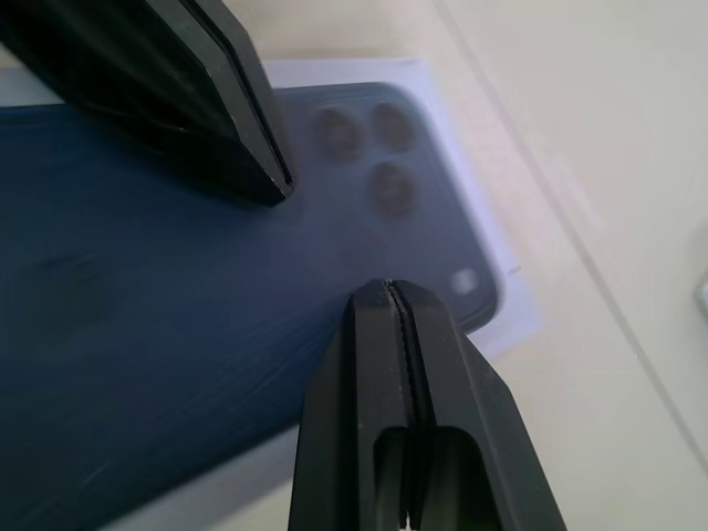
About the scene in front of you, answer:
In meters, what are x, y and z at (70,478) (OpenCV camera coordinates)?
(-0.046, 0.035, 0.071)

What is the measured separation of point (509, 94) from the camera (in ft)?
0.707

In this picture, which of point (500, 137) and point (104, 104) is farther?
point (500, 137)

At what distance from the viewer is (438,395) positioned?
0.200ft

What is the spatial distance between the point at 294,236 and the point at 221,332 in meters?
0.029

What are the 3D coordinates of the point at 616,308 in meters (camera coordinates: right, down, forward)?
(0.125, 0.020, 0.202)

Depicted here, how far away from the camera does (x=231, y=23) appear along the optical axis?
84 millimetres

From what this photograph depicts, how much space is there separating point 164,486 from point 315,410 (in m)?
0.035

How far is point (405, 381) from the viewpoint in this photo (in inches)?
2.53

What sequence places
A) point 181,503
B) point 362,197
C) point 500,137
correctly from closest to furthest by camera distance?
1. point 181,503
2. point 362,197
3. point 500,137

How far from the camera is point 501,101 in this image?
8.26 inches

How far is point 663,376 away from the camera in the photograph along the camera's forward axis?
203 mm

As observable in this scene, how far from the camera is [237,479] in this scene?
0.258 feet

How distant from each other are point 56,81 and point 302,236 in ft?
0.184

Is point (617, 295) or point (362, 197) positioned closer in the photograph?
point (362, 197)

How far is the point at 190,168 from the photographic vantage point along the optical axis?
94 mm

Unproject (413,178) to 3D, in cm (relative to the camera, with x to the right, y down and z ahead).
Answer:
(2.0, -2.7, 13.8)

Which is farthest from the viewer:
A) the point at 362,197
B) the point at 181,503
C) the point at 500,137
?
the point at 500,137

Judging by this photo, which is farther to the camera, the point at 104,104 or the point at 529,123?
the point at 529,123

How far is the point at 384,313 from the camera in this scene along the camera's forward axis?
7.6 cm

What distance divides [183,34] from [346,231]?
0.060 metres

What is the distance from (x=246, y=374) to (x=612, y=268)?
19.4cm

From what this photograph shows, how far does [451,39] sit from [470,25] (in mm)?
22
